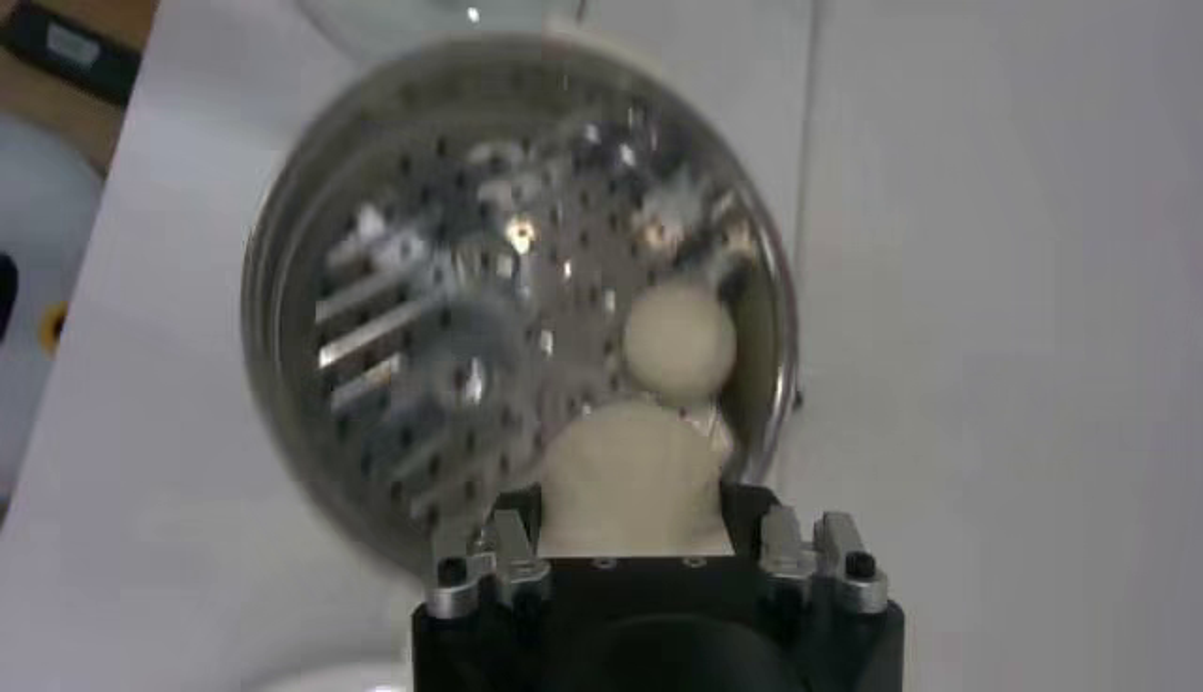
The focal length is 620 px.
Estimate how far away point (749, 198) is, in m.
0.385
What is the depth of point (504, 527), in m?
0.184
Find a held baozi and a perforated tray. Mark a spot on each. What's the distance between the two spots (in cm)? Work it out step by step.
Held baozi: at (634, 480), depth ≈ 22.9 cm
Perforated tray: at (452, 337), depth ≈ 36.7 cm
Offset across the image ≈ 11.7 cm
Depth offset = 36.7 - 22.9 = 13.8 cm
Straight-line distance = √(offset across the image² + depth offset²) = √(11.7² + 13.8²) = 18.1 cm
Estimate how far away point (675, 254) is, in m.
0.421
